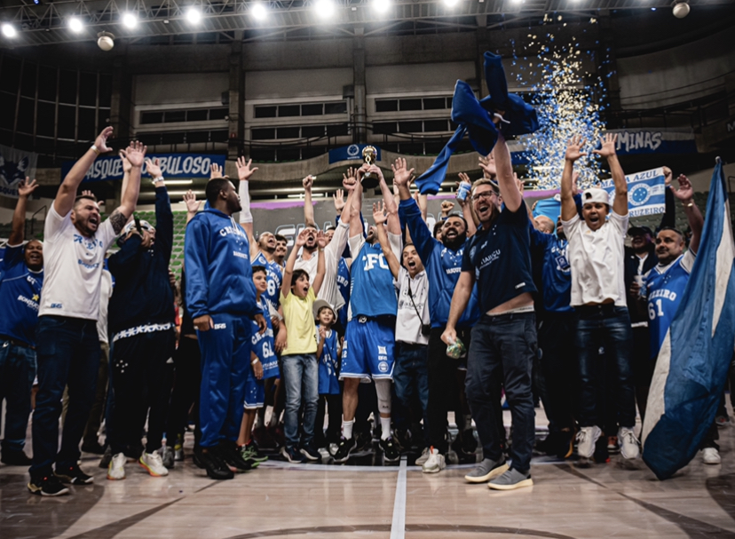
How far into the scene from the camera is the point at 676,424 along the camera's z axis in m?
2.95

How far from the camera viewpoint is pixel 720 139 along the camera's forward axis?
17359 mm

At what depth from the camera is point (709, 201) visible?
11.0 ft

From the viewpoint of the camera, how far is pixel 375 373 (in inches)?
174

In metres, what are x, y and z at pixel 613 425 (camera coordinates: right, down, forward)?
(2.03, 1.29, 4.38)

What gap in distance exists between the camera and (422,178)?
11.5 feet

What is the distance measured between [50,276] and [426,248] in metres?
2.61

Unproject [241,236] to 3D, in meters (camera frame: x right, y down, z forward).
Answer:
(-0.93, -0.24, 3.90)

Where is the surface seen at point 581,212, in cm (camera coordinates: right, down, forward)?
(165, -44, 409)

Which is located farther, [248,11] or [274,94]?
[274,94]

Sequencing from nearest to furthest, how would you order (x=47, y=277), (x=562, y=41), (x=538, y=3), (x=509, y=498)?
(x=509, y=498), (x=47, y=277), (x=538, y=3), (x=562, y=41)

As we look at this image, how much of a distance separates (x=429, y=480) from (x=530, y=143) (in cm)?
1620

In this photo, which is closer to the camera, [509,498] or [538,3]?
[509,498]

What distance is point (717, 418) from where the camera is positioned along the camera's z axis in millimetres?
5301

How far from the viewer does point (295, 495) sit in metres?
2.93

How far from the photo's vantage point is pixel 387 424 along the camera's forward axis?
441 cm

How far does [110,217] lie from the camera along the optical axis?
352 centimetres

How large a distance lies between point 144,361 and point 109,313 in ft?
1.51

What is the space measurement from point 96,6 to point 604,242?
23.0 m

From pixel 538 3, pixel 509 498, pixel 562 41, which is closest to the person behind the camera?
pixel 509 498

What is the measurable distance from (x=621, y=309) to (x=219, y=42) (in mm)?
21958

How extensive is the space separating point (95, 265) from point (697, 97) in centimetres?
2197

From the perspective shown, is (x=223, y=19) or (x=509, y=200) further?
(x=223, y=19)
